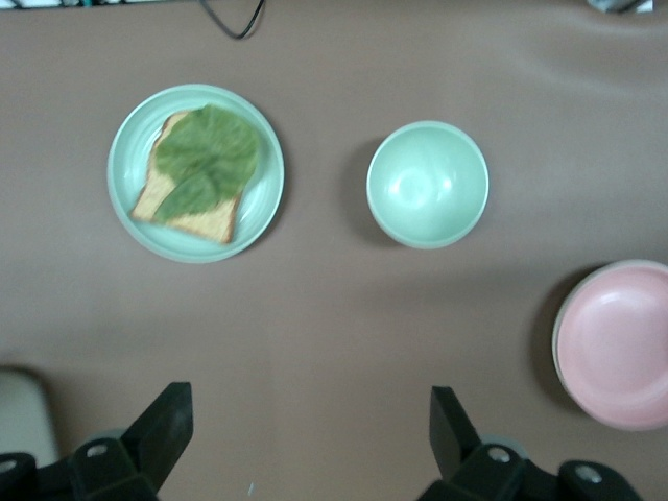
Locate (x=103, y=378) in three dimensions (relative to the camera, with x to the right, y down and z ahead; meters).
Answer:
(-0.289, 0.153, 0.497)

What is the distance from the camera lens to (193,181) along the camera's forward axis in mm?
448

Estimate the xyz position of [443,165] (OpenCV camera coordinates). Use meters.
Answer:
(0.124, -0.105, 0.475)

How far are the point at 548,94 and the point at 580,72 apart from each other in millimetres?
47

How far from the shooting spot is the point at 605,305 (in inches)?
19.36

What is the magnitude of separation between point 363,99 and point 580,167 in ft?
0.922

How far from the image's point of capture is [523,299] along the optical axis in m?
0.508

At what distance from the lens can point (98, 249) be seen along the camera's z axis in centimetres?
48.4

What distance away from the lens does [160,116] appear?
46.5 cm

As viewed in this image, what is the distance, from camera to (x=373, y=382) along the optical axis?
509 mm

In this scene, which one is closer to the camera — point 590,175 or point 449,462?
point 449,462

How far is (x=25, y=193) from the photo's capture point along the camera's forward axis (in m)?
0.476

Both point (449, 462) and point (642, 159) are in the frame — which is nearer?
point (449, 462)

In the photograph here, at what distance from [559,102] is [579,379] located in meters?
0.339

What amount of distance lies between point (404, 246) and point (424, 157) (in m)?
0.109

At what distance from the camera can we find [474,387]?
1.688 ft

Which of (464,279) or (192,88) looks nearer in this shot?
(192,88)

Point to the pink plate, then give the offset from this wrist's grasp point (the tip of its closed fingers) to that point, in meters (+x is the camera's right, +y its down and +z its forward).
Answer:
[616, 346], offset (0.355, 0.050, 0.331)
